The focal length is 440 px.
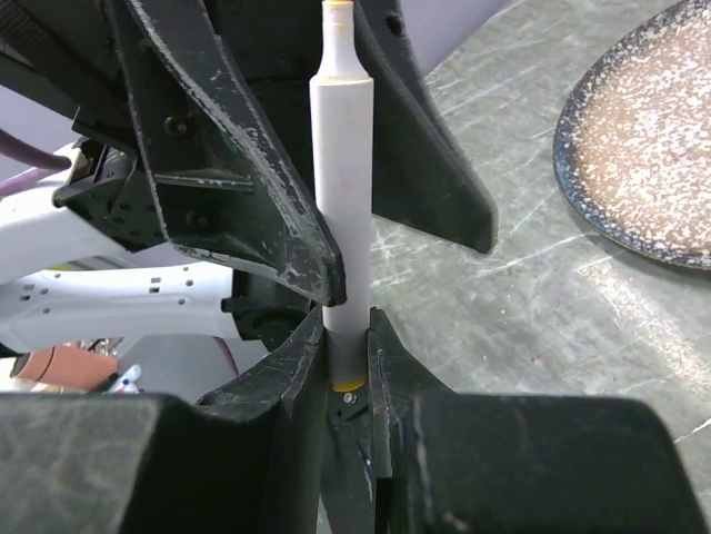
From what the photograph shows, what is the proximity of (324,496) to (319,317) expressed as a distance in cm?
35.1

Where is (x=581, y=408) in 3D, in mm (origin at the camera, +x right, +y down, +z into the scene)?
(17, 11, 34)

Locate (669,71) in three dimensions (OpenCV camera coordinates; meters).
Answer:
(0.276, -0.174, 0.390)

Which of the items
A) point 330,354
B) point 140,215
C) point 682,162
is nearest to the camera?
point 330,354

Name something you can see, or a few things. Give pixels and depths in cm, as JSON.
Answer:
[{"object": "white-barrelled pen", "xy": [342, 189], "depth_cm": 10.2}]

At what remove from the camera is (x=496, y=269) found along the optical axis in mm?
418

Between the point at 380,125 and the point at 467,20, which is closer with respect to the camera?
the point at 380,125

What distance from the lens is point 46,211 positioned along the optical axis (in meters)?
0.26

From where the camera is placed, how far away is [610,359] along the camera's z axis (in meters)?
0.33

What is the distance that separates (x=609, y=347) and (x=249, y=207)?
0.31 meters

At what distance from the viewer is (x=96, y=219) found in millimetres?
258

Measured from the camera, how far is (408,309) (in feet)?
1.50

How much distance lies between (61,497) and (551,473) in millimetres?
35

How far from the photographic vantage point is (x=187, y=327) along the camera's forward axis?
0.39 metres

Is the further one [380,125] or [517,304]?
[517,304]

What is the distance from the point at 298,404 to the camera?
7.5 centimetres

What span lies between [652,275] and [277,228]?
13.03 inches

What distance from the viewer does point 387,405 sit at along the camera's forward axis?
0.238 feet
